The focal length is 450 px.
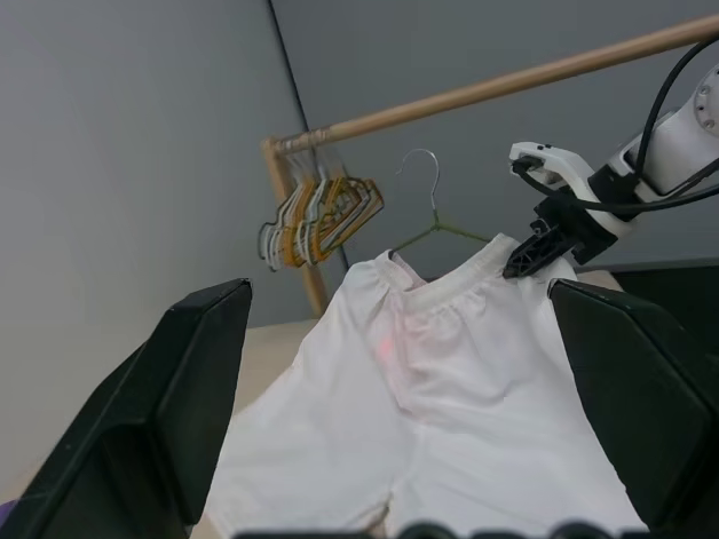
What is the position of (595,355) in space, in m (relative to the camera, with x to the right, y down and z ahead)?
(0.046, 0.017, 0.087)

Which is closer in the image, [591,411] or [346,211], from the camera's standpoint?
[591,411]

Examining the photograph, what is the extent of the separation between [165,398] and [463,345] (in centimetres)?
41.2

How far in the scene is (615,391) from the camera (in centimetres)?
8.0

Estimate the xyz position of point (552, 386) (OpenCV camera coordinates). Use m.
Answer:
(0.169, 0.103, 0.394)

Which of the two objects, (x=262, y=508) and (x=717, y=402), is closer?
(x=717, y=402)

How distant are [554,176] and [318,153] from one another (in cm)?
42.3

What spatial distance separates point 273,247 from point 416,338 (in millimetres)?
300

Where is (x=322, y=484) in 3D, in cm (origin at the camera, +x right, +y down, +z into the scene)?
(-3.3, 19.0, 39.4)

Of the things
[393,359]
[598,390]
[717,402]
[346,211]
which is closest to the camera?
[717,402]

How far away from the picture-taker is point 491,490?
1.126ft

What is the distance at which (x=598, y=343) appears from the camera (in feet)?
0.28

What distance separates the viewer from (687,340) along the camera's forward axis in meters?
0.07

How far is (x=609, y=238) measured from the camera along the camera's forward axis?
0.39m

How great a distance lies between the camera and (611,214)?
37.3 cm

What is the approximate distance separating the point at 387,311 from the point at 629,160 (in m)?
0.27

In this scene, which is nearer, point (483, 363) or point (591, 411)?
point (591, 411)

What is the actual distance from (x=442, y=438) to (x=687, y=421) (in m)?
0.36

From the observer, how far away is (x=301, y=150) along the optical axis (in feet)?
2.42

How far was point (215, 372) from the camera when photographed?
0.08m

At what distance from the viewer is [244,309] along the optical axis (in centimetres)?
10.0

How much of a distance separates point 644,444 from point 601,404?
0.01m

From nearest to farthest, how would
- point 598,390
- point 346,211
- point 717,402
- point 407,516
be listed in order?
point 717,402 → point 598,390 → point 407,516 → point 346,211
